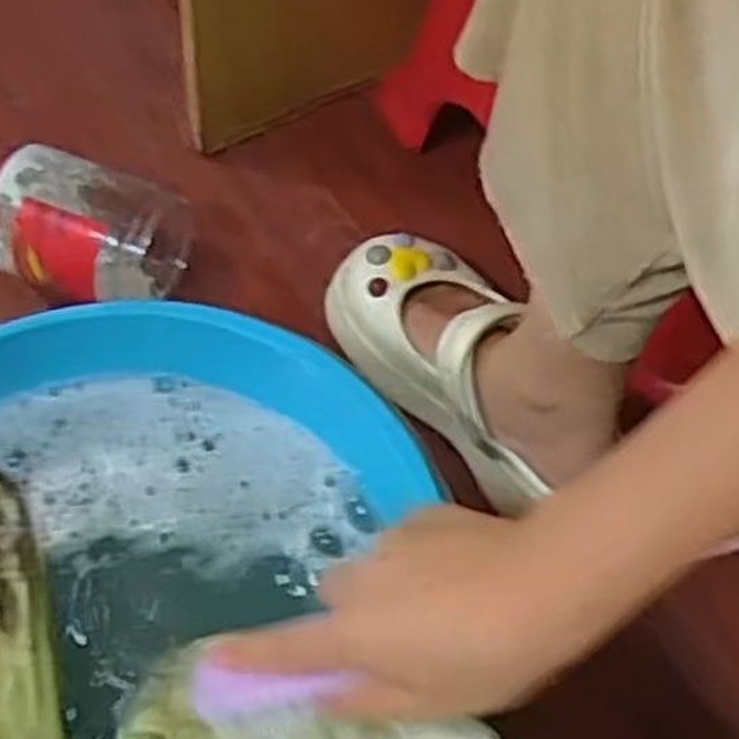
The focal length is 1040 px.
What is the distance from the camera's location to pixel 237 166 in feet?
2.805

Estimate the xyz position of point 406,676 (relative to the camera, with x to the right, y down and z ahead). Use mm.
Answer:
(14, 116, 396)

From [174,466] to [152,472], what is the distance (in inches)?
0.52

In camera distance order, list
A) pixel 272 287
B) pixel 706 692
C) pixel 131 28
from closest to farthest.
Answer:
pixel 706 692, pixel 272 287, pixel 131 28

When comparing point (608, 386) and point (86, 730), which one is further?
point (608, 386)

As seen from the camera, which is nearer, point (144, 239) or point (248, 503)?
point (248, 503)

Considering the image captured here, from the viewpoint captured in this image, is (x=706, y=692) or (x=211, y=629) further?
(x=706, y=692)

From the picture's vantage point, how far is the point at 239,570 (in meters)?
0.578

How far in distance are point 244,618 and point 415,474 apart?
0.122m

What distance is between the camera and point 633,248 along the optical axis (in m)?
0.517

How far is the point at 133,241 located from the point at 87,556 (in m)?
0.240

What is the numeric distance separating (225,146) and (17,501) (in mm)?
396

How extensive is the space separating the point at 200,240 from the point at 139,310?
0.226m

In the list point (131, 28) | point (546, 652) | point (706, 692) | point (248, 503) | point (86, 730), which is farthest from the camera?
point (131, 28)

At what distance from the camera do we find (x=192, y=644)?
1.808ft

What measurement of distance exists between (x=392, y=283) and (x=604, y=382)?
17.5 cm

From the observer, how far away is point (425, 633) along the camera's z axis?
1.265 feet

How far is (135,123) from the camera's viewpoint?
86.3 cm

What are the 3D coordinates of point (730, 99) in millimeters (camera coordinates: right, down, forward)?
(136, -102, 399)

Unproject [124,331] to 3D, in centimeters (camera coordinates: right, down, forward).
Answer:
(-14.1, -2.2, 59.2)

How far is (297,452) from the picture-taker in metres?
0.611

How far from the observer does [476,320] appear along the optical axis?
2.219ft

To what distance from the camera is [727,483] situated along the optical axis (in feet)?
1.090
